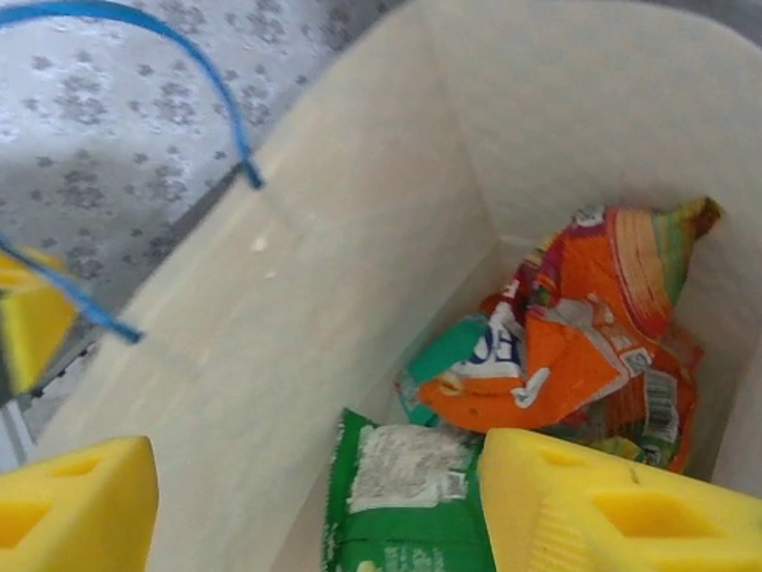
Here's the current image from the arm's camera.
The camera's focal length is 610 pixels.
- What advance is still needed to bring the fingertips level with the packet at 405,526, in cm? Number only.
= 12.8
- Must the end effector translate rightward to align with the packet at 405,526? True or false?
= true
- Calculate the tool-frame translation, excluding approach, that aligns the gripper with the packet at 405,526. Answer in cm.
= right 4.3, then down 17.4
